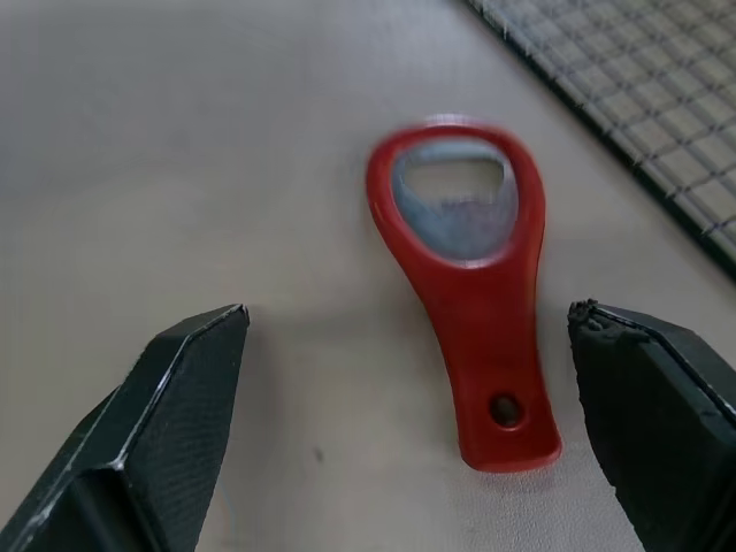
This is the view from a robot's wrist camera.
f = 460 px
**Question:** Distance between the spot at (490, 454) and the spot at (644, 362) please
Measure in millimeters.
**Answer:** 34 millimeters

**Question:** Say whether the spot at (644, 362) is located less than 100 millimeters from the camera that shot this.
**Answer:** Yep

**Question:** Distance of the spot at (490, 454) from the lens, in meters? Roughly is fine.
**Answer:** 0.09 meters

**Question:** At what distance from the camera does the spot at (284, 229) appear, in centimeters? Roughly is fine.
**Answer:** 11 centimeters

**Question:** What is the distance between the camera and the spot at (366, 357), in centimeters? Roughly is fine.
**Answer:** 10 centimeters

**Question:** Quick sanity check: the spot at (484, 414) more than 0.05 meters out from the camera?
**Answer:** Yep

